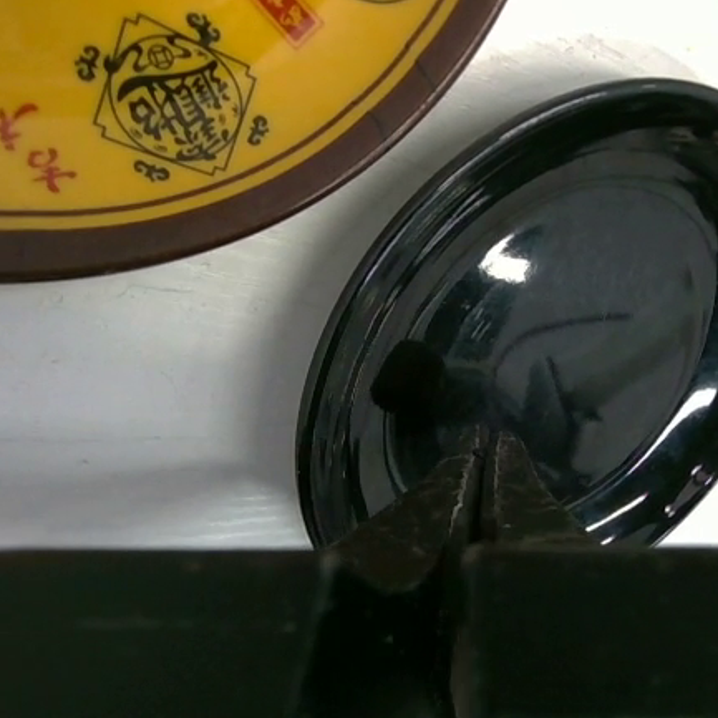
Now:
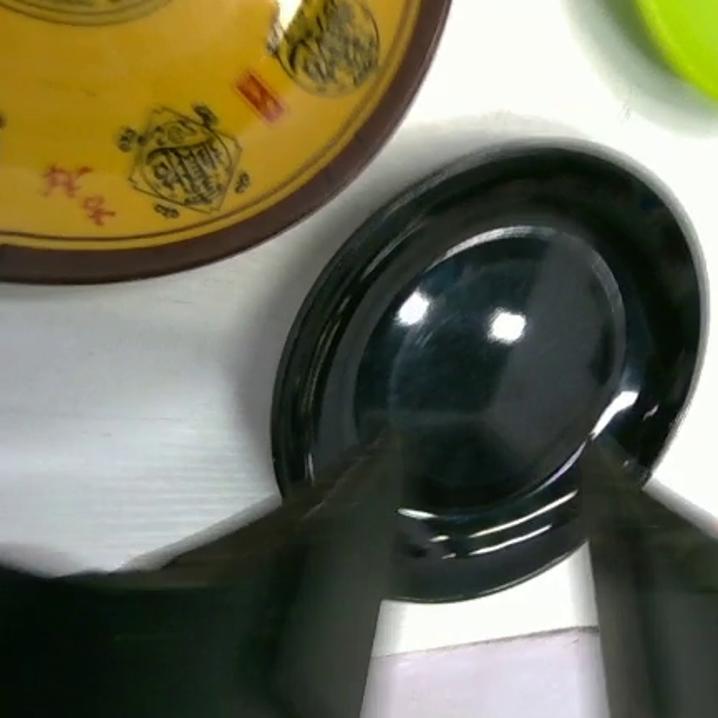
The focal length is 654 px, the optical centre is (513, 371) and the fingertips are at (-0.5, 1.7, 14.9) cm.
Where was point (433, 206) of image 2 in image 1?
[510, 159]
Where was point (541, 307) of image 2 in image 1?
[622, 283]
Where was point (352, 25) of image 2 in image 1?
out of view
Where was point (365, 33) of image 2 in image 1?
out of view
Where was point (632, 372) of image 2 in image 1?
[712, 362]
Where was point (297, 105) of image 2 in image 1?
[334, 15]
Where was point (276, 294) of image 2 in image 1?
[303, 280]
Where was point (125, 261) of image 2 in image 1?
[93, 245]
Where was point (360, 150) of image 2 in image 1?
[421, 84]
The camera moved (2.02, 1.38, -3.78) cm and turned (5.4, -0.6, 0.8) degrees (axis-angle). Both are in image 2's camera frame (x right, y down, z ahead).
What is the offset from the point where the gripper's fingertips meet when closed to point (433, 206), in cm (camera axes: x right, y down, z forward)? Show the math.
Same point in image 1: (510, 159)
Lens distortion: small
Without the rotation = (510, 159) rotated by (-5.4, 0.6, -0.8) degrees = (514, 225)
Parallax in x = 514 - 433 = 81 px
Pixels from centre = 514 - 513 = 1 px
Depth = (focal length × move right - pixels from centre × move ahead) / parallax = (654 × 2.02 - 1 × (-3.78)) / 81 = (1321.08 - (-3.78)) / 81 = 1324.86 / 81 = 16.4 cm
Right of the camera = (x - centre x) × depth / focal length = (433 - 513) × 16.4 / 654 = -2.0 cm
Down from the camera = (y - centre y) × depth / focal length = (206 - 371) × 16.4 / 654 = -4.1 cm
From the fingertips = (right, down, depth) - fingertips = (-2.0, -4.1, 16.4) - (-0.5, 1.7, 14.9) = (-1.5, -5.8, 1.5) cm
Is that point where the fingertips would close? no
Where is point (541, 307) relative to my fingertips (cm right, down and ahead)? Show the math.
Same point in image 1: (622, 283)
Lens distortion: small
Without the rotation = (622, 283) rotated by (-5.4, 0.6, -0.8) degrees = (627, 344)
Parallax in x = 627 - 541 = 86 px
Pixels from centre = 627 - 513 = 114 px
Depth = (focal length × move right - pixels from centre × move ahead) / parallax = (654 × 2.02 - 114 × (-3.78)) / 86 = (1321.08 - (-430.92)) / 86 = 1752 / 86 = 20.4 cm
Right of the camera = (x - centre x) × depth / focal length = (541 - 513) × 20.4 / 654 = 0.9 cm
Down from the camera = (y - centre y) × depth / focal length = (307 - 371) × 20.4 / 654 = -2.0 cm
From the fingertips = (right, down, depth) - fingertips = (0.9, -2.0, 20.4) - (-0.5, 1.7, 14.9) = (1.4, -3.7, 5.5) cm
Is that point where the fingertips would close? no
